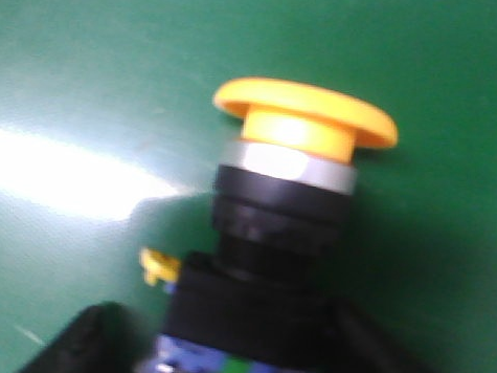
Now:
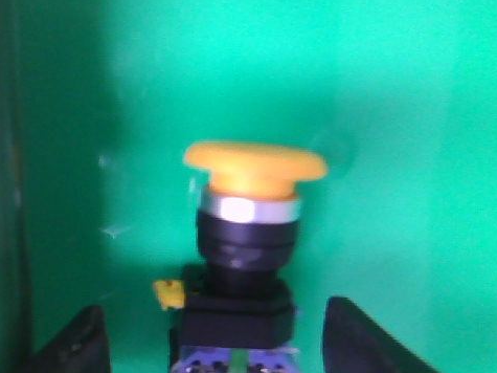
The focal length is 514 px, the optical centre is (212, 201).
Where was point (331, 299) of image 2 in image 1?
on the gripper
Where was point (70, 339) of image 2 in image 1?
on the gripper
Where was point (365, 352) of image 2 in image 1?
on the gripper
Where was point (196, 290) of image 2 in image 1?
moved
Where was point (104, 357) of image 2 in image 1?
on the gripper
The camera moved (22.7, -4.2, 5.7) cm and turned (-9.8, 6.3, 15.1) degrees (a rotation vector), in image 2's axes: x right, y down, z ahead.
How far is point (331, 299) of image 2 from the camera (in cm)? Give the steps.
Match in image 1: it moves with the camera, so can't triangulate
Estimated depth ≈ 11.5 cm
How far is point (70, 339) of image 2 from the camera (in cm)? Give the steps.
Match in image 1: it moves with the camera, so can't triangulate
Estimated depth ≈ 9.5 cm
